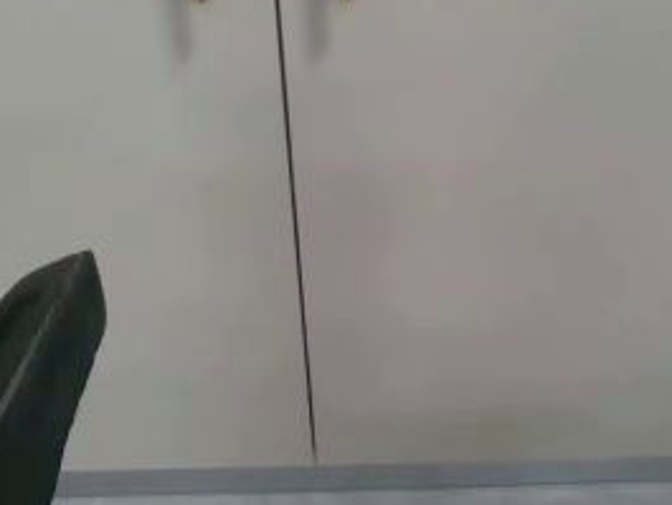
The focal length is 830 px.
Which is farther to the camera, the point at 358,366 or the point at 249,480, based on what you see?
the point at 249,480

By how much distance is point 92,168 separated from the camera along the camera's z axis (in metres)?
0.537

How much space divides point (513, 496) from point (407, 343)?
12.97 inches

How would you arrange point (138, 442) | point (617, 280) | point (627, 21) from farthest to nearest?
point (138, 442) > point (617, 280) > point (627, 21)

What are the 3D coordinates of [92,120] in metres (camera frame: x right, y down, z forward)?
(-0.148, -0.079, 0.515)

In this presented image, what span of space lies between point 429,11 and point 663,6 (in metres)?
0.131

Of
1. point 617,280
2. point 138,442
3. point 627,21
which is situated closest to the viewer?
point 627,21

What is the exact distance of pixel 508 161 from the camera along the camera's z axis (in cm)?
53.4

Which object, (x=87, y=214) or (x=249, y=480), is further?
(x=249, y=480)

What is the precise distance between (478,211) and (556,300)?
0.104 metres

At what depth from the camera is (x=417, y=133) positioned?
522 millimetres

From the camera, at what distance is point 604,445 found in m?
0.711

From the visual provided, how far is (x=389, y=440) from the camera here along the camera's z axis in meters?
0.703

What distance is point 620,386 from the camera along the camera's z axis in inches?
26.12

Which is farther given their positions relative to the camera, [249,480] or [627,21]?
[249,480]

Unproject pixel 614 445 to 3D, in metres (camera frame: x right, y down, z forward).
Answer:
(0.244, 0.169, 0.711)

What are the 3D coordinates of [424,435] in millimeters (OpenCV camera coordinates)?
(76, 157, 701)

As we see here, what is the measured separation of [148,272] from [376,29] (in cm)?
23.6

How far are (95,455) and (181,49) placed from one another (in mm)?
418

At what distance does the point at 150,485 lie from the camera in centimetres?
85.2

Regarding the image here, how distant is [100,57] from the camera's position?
1.610ft

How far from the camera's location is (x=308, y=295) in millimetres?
602

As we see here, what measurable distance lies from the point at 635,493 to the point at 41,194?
66.9 cm
